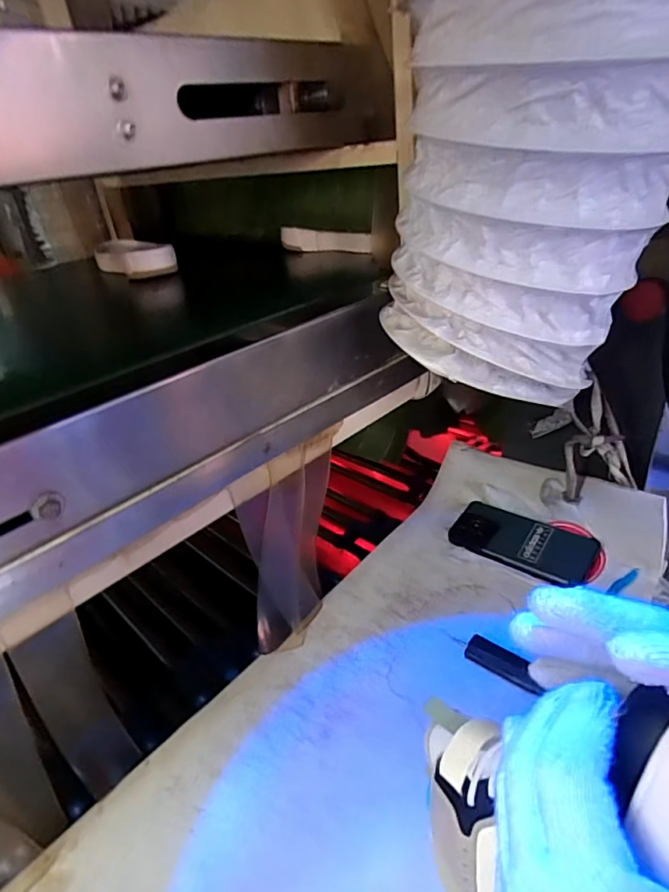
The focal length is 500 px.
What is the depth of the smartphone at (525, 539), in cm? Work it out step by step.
Edge pixels: (453, 523), (600, 569)
Physical span across the view ≈ 19.2 cm
Span in pixels = √((600 − 453)² + (569 − 523)²) = 154 px
Distance = focal length × physical span ÷ span in pixels = 500 × 19.2 ÷ 154 = 62.3 cm
